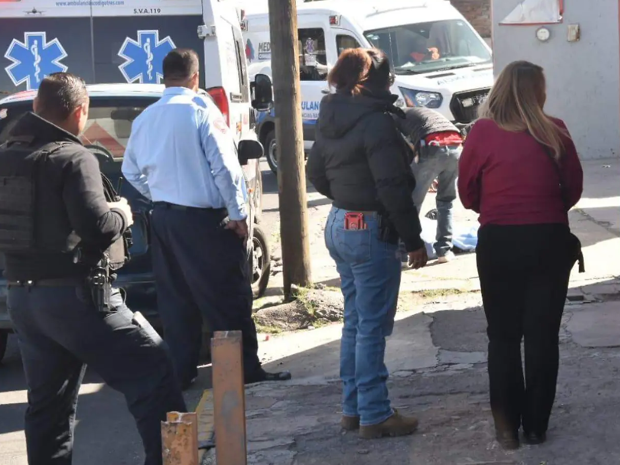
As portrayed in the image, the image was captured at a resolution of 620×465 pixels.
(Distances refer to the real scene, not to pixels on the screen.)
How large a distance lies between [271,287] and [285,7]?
2.50 meters

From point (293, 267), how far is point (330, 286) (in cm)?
80

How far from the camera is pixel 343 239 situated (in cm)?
496

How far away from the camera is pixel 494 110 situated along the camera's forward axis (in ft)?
15.3

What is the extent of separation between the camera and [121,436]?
5.68 meters

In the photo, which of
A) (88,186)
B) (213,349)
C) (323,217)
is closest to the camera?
(213,349)

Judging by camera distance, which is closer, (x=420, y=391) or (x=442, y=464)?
(x=442, y=464)

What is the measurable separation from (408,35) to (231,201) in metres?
10.3

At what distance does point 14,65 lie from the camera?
9987 millimetres

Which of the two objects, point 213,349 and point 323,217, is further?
point 323,217

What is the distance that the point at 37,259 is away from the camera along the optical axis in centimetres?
419

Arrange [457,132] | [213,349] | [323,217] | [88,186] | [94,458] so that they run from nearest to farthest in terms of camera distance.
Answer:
[213,349] < [88,186] < [94,458] < [457,132] < [323,217]

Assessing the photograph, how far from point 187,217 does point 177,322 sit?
67 centimetres

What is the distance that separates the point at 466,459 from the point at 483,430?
371mm

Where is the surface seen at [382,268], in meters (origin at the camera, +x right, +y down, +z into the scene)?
(0.33, 0.17, 4.95)

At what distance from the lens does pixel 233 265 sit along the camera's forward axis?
20.3 feet

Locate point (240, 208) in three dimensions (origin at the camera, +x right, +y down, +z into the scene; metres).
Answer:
(-0.39, -0.14, 5.99)

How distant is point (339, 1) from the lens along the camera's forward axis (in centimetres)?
1652

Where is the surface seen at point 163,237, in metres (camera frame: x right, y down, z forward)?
(-0.83, 0.03, 6.11)

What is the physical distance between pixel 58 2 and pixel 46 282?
253 inches

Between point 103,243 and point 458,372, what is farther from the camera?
point 458,372

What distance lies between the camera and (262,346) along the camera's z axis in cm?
734

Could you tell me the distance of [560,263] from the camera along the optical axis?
466 cm
